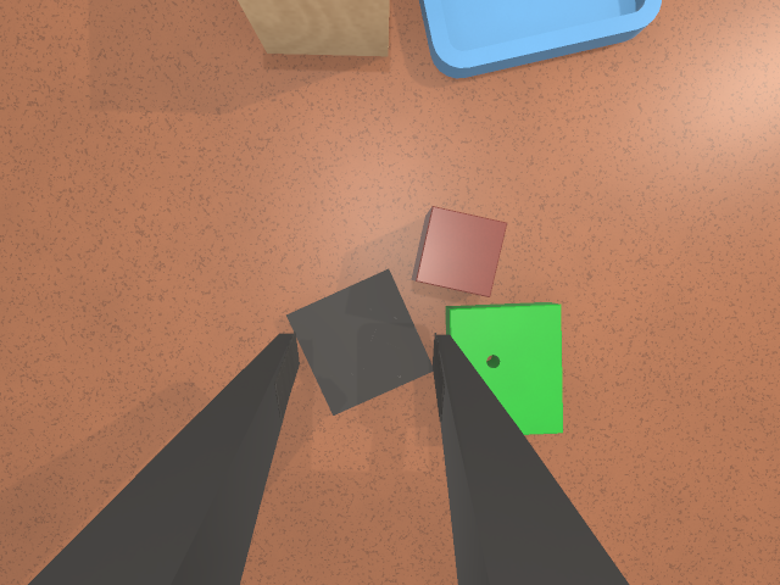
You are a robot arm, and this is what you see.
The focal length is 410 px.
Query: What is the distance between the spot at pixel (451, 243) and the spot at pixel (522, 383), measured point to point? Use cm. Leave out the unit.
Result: 8
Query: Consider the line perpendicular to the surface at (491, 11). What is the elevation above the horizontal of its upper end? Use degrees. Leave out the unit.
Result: 90
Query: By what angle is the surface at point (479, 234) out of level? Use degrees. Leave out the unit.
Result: 0
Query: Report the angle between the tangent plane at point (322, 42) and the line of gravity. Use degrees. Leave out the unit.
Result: 0
